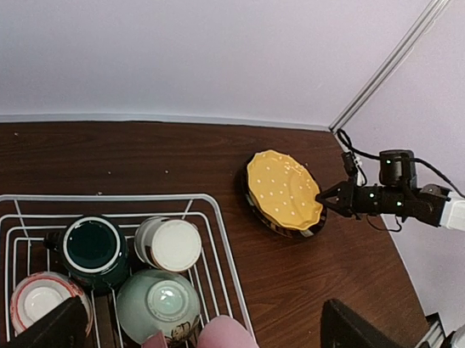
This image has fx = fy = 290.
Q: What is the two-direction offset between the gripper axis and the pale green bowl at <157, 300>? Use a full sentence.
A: The in-plane displacement from the gripper axis to the pale green bowl at <157, 300> amounts to 5.4 cm left and 18.7 cm down.
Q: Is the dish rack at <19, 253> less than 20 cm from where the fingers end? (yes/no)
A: No
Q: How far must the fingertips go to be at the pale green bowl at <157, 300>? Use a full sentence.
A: The straight-line distance between the gripper tips and the pale green bowl at <157, 300> is 25.4 cm.
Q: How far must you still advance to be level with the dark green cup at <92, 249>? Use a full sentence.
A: In the pointing direction, the distance still to close between the jaws and the dark green cup at <92, 249> is 17.8 cm.
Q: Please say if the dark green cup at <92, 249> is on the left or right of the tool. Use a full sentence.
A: The side of the gripper that the dark green cup at <92, 249> is on is the left.
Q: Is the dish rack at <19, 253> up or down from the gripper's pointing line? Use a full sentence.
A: In the gripper frame, the vertical direction toward the dish rack at <19, 253> is down.
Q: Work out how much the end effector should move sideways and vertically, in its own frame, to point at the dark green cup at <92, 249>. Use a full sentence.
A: The alignment correction needed for the dark green cup at <92, 249> in gripper coordinates is 12.8 cm left and 12.3 cm down.
